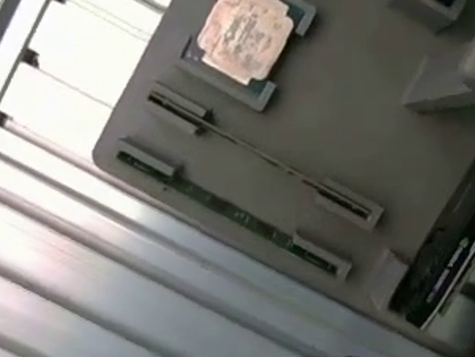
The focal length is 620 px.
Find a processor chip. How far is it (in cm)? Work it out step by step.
Location: (243, 37)
Edges: (210, 14), (281, 52)
Span in pixels = √((281 − 210)² + (52 − 14)²) = 81 px
Actual span ≈ 4.3 cm
Distance from the camera = focal length × actual span ÷ span in pixels = 620 × 4.3 ÷ 81 = 32.9 cm
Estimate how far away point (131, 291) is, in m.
0.371
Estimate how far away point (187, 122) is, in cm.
33.3
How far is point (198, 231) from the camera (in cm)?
36.9
